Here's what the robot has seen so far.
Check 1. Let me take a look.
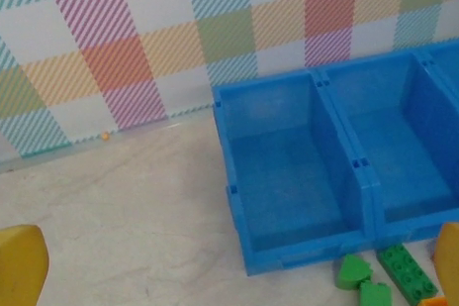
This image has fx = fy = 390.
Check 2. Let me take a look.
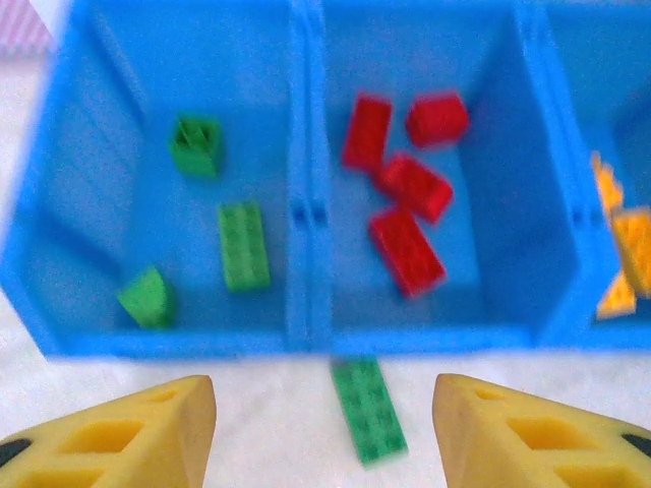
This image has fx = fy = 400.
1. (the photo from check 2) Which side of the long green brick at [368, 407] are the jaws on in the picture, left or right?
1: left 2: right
1
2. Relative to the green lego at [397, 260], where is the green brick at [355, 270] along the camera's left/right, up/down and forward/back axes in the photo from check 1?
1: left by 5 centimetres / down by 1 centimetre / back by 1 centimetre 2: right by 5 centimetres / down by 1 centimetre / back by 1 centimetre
1
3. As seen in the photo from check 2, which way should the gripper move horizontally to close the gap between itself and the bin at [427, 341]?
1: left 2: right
2
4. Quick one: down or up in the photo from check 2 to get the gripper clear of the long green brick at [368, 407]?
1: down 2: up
2
